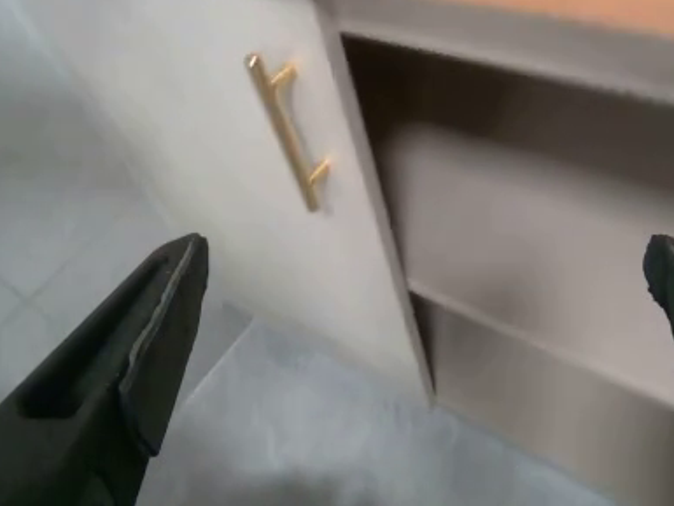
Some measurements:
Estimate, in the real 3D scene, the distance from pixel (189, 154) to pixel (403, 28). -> Roughly 36.7 cm.
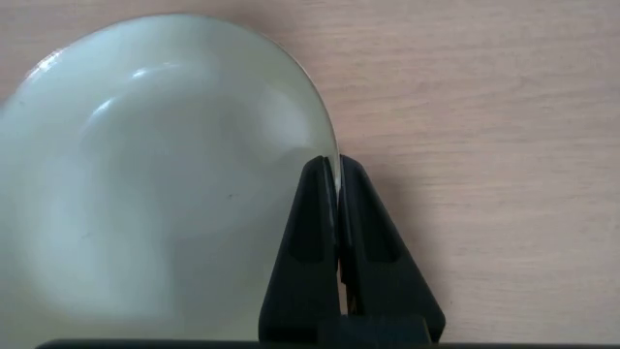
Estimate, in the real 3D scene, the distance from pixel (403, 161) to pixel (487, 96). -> Roughly 5.0 cm.
